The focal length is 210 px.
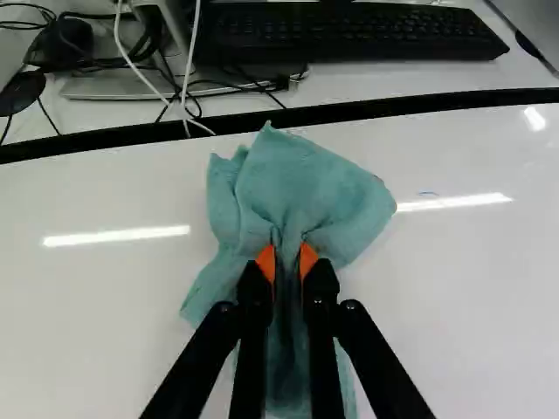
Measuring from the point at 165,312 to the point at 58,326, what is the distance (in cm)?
10.4

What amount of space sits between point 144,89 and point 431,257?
0.403m

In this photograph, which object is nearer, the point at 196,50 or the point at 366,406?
the point at 366,406

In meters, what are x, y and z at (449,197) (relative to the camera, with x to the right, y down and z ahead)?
(0.185, -0.023, 0.236)

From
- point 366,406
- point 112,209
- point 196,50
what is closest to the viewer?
point 366,406

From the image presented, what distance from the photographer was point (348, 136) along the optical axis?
0.264m

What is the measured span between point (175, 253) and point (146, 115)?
0.190 m

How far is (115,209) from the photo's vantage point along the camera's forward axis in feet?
0.755

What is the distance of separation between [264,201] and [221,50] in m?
0.222

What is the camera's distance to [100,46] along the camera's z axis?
301 mm

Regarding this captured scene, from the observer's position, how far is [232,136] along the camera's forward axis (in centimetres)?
26.5

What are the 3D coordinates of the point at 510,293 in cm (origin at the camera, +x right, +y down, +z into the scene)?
(22.3, 7.6, 20.2)

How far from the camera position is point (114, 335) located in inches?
7.46

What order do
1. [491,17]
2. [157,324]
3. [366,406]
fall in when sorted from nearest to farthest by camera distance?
[366,406], [157,324], [491,17]

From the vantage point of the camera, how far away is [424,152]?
25.6cm

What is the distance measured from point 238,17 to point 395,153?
0.283 m

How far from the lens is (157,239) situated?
220 mm

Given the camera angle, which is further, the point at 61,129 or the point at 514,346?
the point at 61,129

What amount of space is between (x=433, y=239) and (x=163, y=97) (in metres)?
0.349

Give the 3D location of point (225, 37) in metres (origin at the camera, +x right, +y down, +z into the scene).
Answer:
(-0.079, -0.234, 0.266)

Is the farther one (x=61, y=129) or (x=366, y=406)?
(x=61, y=129)

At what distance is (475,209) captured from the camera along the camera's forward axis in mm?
231

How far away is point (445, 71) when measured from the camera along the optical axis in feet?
0.969
